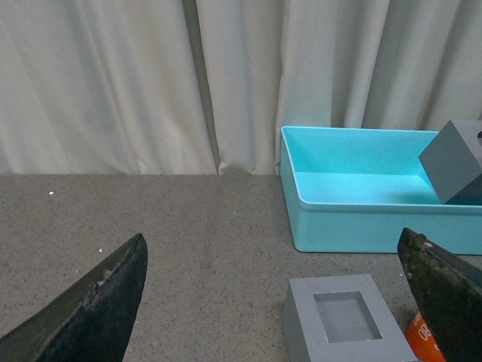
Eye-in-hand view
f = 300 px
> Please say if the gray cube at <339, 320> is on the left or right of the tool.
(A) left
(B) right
B
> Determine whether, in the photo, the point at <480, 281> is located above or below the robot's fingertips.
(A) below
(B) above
A
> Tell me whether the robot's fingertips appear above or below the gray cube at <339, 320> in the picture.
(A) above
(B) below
A
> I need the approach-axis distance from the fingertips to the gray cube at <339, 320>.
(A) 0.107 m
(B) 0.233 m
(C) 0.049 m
A
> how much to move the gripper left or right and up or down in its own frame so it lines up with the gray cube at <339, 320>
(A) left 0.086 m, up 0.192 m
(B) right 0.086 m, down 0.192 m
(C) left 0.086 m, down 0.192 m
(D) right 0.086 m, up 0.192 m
B
